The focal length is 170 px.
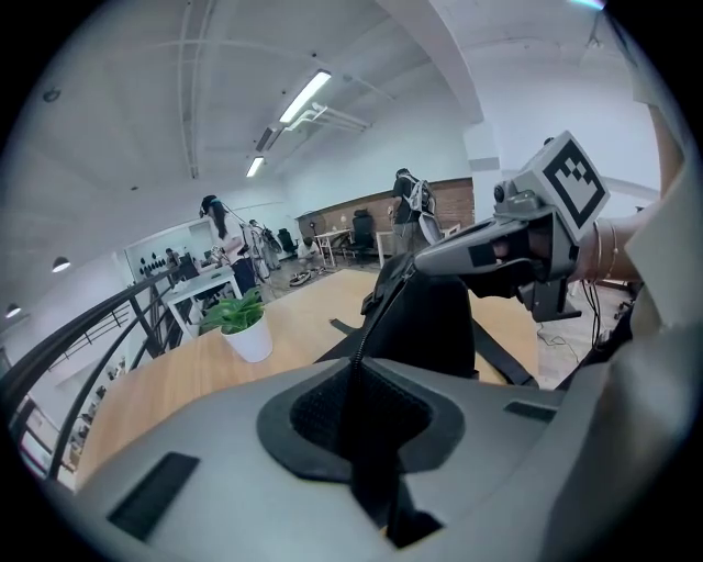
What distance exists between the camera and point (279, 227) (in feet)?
17.66

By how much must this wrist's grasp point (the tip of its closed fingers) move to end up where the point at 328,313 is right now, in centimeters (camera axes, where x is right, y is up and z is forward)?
(-7.7, -4.8, 37.9)

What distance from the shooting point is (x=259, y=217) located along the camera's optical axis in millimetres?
4912

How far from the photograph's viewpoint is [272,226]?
523.9cm

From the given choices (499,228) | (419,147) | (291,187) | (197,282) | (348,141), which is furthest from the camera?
(291,187)

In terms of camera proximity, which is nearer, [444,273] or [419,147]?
[444,273]

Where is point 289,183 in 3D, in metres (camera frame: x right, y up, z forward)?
(-2.062, 3.172, 4.833)

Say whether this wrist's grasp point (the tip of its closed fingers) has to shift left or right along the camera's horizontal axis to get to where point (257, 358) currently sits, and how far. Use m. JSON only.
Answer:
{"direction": "left", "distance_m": 0.223}

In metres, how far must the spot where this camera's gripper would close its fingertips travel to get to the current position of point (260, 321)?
0.30

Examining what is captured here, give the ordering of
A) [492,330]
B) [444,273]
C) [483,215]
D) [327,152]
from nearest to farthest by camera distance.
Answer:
[444,273], [492,330], [483,215], [327,152]

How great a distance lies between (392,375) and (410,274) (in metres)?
0.11

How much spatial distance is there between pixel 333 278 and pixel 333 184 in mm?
3777

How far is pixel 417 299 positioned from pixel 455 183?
2961 mm

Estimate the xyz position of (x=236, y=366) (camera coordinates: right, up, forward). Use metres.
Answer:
(-0.274, -0.206, 0.321)

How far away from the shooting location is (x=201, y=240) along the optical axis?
438.0 centimetres

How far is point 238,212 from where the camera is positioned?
4.47 metres

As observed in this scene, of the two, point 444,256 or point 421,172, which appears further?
point 421,172

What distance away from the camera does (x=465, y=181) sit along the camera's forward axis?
2.04 meters

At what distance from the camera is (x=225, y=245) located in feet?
4.80

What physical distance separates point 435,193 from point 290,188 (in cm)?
450.5

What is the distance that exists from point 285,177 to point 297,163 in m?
0.89

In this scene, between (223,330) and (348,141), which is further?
(348,141)

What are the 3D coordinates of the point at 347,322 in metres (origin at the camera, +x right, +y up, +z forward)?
(-0.011, -0.113, 0.430)

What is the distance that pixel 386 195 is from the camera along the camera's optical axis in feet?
9.85

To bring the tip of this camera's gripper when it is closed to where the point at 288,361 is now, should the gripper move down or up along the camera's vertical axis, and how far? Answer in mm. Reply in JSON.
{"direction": "down", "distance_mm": 125}

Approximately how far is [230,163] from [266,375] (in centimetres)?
579.4

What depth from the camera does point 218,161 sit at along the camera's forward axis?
3215 millimetres
